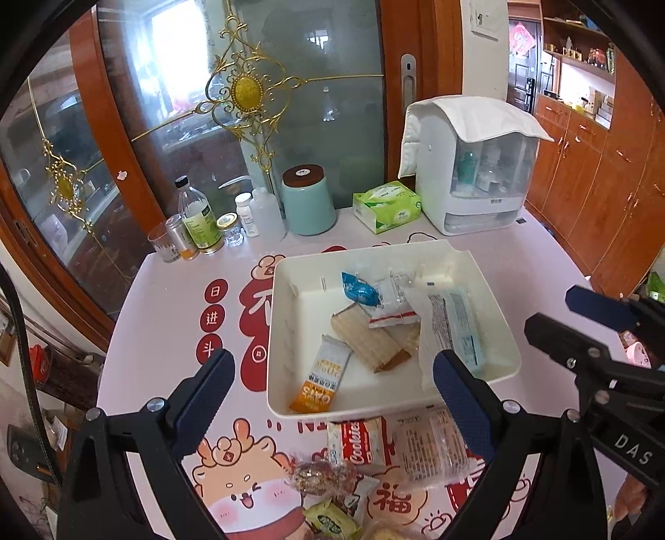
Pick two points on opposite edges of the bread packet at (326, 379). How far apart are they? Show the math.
Physical size ≈ 4.1 cm
Edge pixels: (310, 372), (338, 385)
Apparent size = √((338 − 310)² + (385 − 372)²) = 31 px
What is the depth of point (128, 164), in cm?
41.0
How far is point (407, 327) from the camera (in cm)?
36.0
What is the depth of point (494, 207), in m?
0.436
